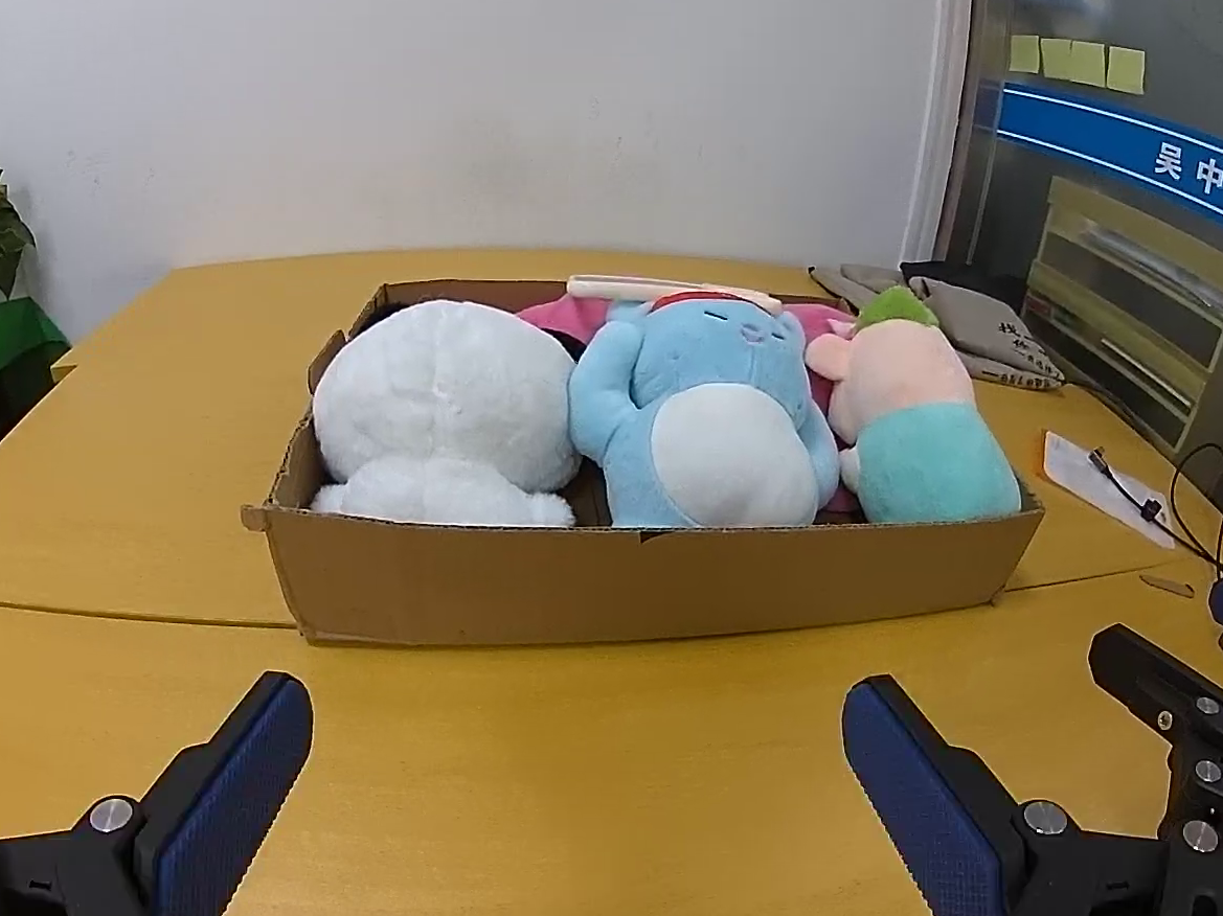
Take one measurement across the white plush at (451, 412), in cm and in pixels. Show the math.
Physical size: about 14.1 cm
Edge pixels: (313, 409), (568, 415)
Apparent size = sqrt((568 - 313)^2 + (415 - 409)^2) = 255 px
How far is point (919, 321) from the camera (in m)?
0.362
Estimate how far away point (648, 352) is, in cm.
35.5
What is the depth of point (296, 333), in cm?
65.5
